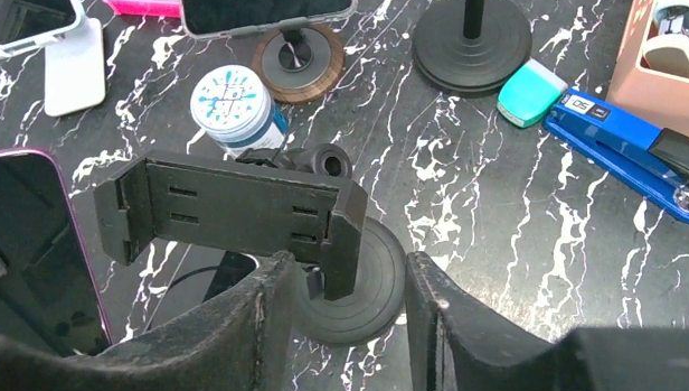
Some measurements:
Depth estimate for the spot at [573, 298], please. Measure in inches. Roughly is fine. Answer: 15 inches.
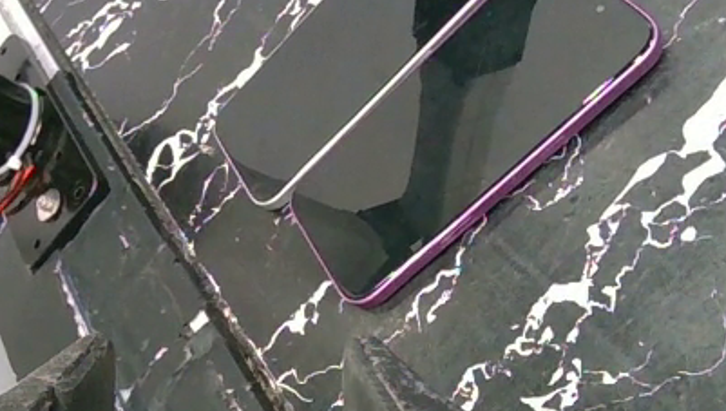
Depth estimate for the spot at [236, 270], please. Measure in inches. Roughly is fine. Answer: 14 inches.
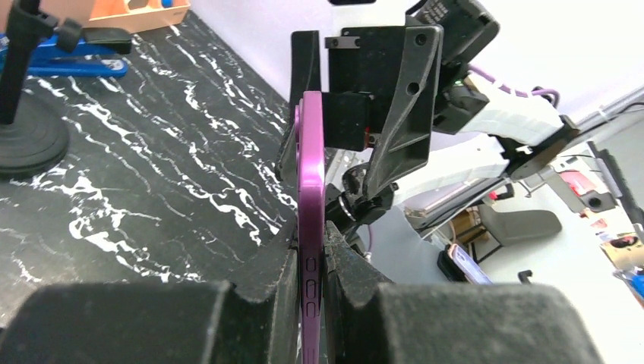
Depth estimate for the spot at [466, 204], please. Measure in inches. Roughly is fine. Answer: 31 inches.
